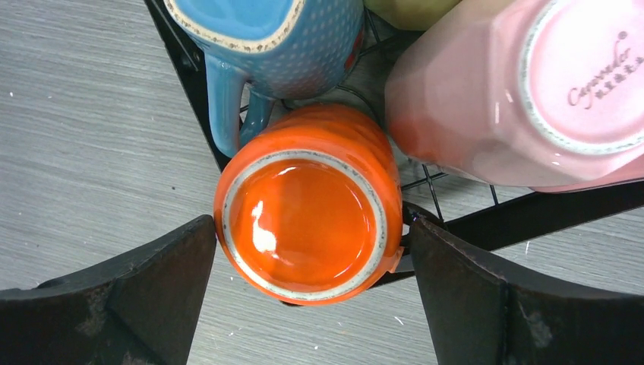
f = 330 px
Operator: Suppose the glossy orange ceramic mug and the pink cup seen at x=515, y=89 trade spots. Would the glossy orange ceramic mug then be the one farther left in the image?
Robot: no
Operator: If a vertical line is drawn on the image halfway between the pink cup seen at x=515, y=89 and the glossy orange ceramic mug, is the pink cup seen at x=515, y=89 to its right or left?
Robot: right
